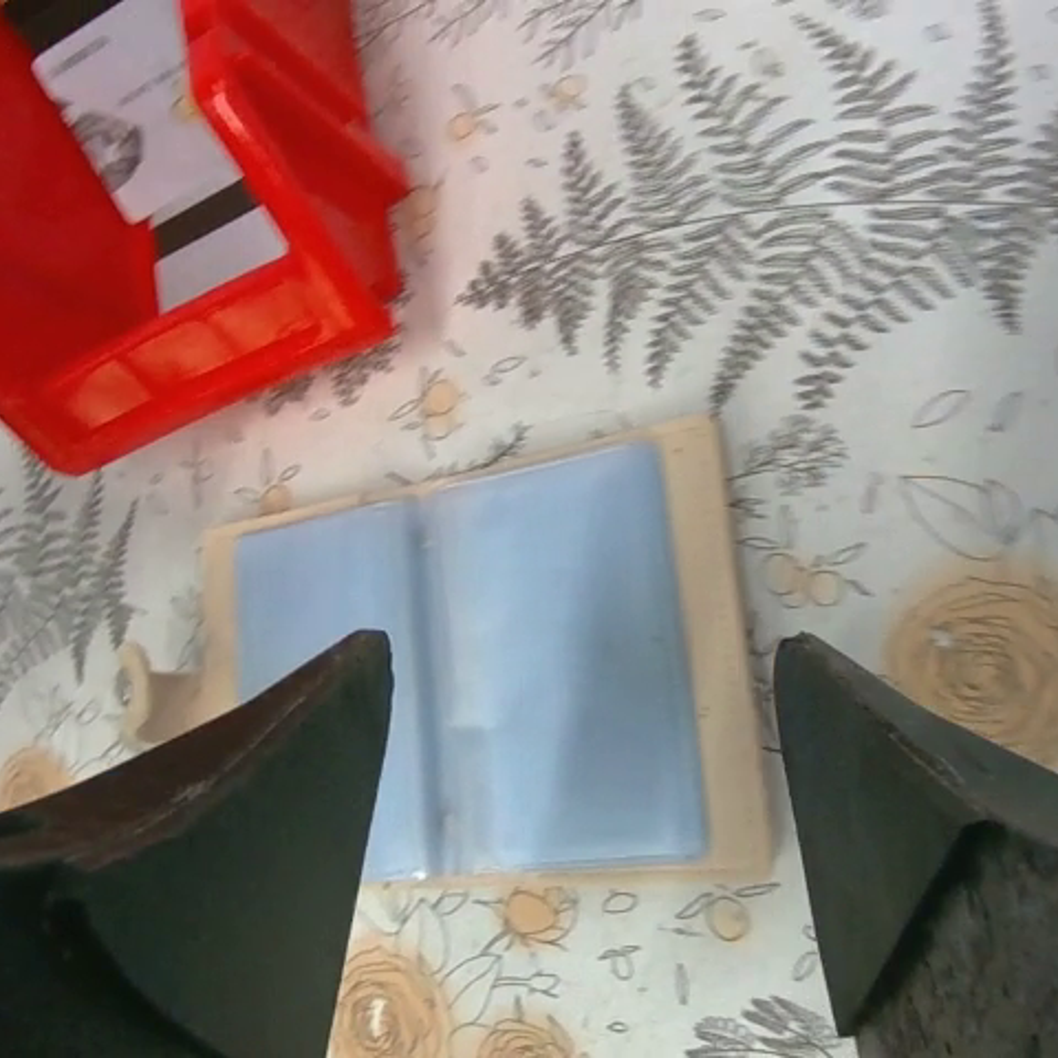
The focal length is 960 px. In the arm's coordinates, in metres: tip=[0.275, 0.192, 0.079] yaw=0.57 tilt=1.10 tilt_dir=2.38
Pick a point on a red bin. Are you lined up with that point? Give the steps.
Red bin: at (9, 254)
Spot straight below the gripper: (728, 670)
Gap right in the image ~ -0.191 m
Gap up in the image ~ 0.119 m
Image right, in the arm's axes = (cos(yaw), sin(yaw)) = (cos(0.57), sin(0.57)) = (0.842, 0.540)
Image up, in the arm's axes = (-sin(yaw), cos(yaw)) = (-0.540, 0.842)
Move = gap right * image right + gap up * image up = -0.191 * (0.842, 0.540) + 0.119 * (-0.540, 0.842) = (-0.225, -0.003) m
Target = tip + move = (0.275, 0.192) + (-0.225, -0.003) = (0.050, 0.189) m
Length of the move = sqrt((-0.225)**2 + (-0.003)**2) = 0.225 m
Lined up (within 0.02 m)? 0.225 >= 0.02, so no
